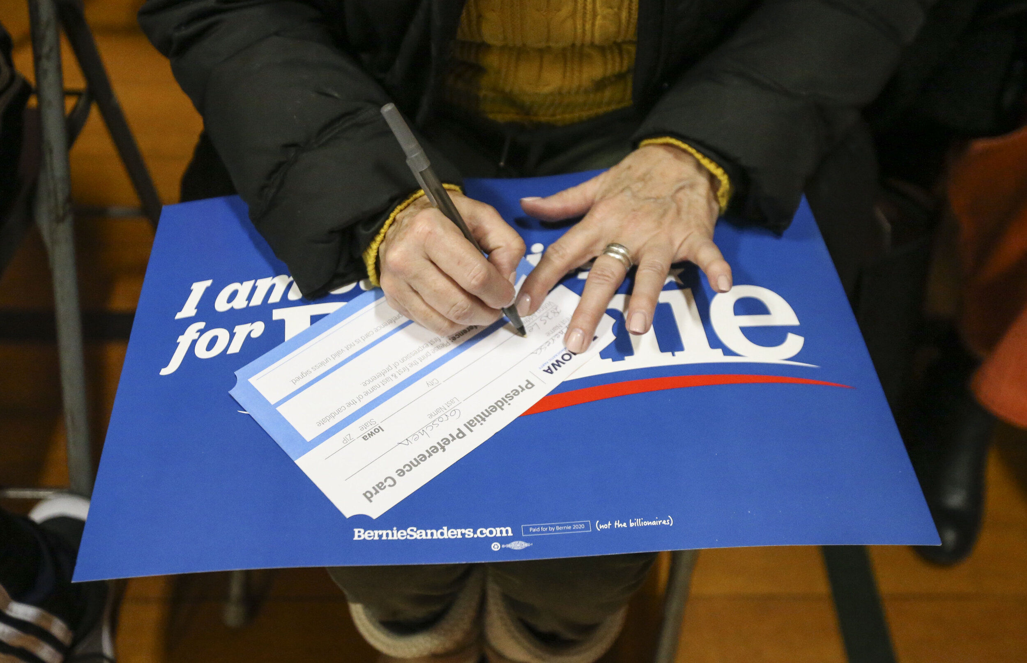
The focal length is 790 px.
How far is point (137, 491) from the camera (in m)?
0.382
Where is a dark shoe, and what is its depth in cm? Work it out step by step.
Location: (951, 451)
Endpoints: (949, 334), (953, 563)
Size in pixels = √((953 − 949)² + (563 − 334)²) = 229 px
Actual size ≈ 21.1 cm
Distance = focal length × actual size ÷ size in pixels = 790 × 21.1 ÷ 229 = 72.8 cm
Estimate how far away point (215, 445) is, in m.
0.394
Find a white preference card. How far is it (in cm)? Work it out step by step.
Location: (401, 393)
Endpoints: (265, 427), (610, 341)
Size in pixels = √((610 − 265)² + (427 − 341)²) = 356 px
Actual size ≈ 18.6 cm
Distance = focal length × actual size ÷ size in pixels = 790 × 18.6 ÷ 356 = 41.3 cm
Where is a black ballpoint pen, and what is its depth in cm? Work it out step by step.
Location: (436, 188)
Endpoints: (384, 106), (524, 336)
Size in pixels = √((524 − 384)² + (336 − 106)²) = 269 px
Actual size ≈ 13.6 cm
Distance = focal length × actual size ÷ size in pixels = 790 × 13.6 ÷ 269 = 39.9 cm
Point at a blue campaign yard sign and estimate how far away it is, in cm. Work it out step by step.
Location: (549, 475)
Endpoints: (112, 426), (888, 420)
Size in pixels = √((888 − 112)² + (426 − 420)²) = 776 px
Actual size ≈ 38.8 cm
Distance = focal length × actual size ÷ size in pixels = 790 × 38.8 ÷ 776 = 39.5 cm
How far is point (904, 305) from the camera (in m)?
0.787
